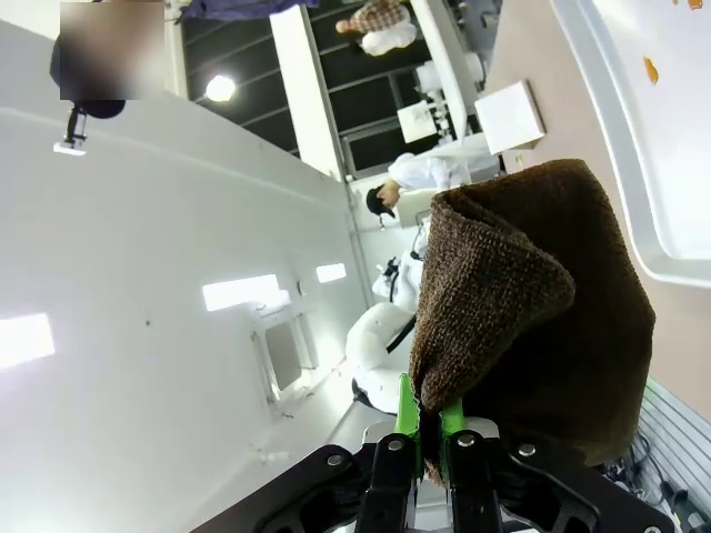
Prompt: Tell me which of point x=513, y=27 and point x=449, y=418 is more distant from the lens.
Response: point x=513, y=27

Prompt: Tell me which of point x=173, y=486 and point x=349, y=44 is more distant from the lens.
Response: point x=349, y=44

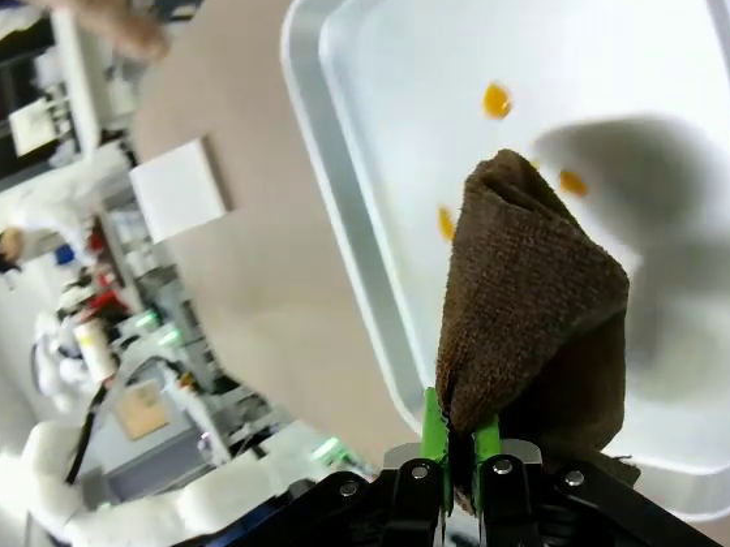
Prompt: Tell me which of point x=452, y=350 and point x=642, y=460 is more distant from the lens.
Response: point x=642, y=460

Prompt: Tell me which of point x=189, y=91 and point x=402, y=39 is more distant from the lens.
Response: point x=189, y=91

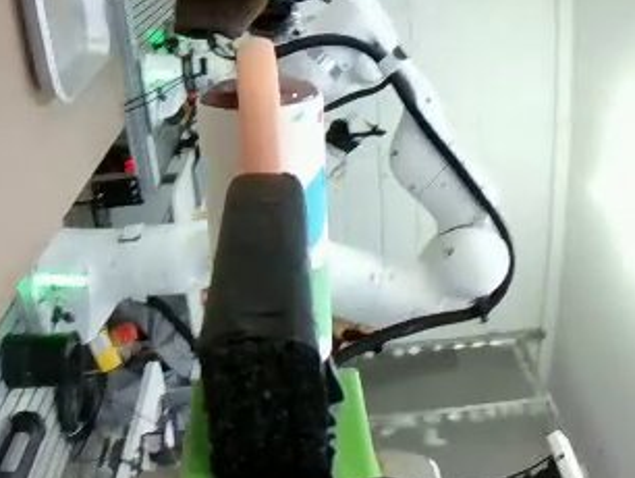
Prompt: Tell me which of point x=183, y=117 and point x=69, y=158 is more distant from the lens.
Response: point x=183, y=117

Prompt: Tell me which of point x=71, y=144 and point x=548, y=277 is more distant from the lens.
Response: point x=548, y=277

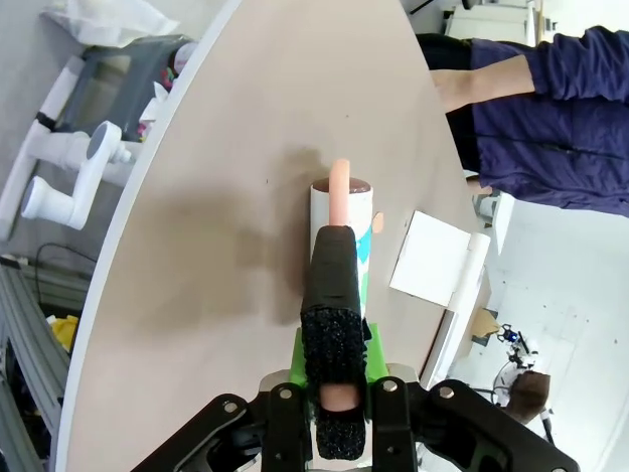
Prompt: Tell me which of point x=291, y=164 and point x=398, y=75 is more distant from the lens.
Response: point x=398, y=75

Prompt: Tell me which of point x=446, y=193 and point x=559, y=411 is more distant from the lens.
Response: point x=559, y=411

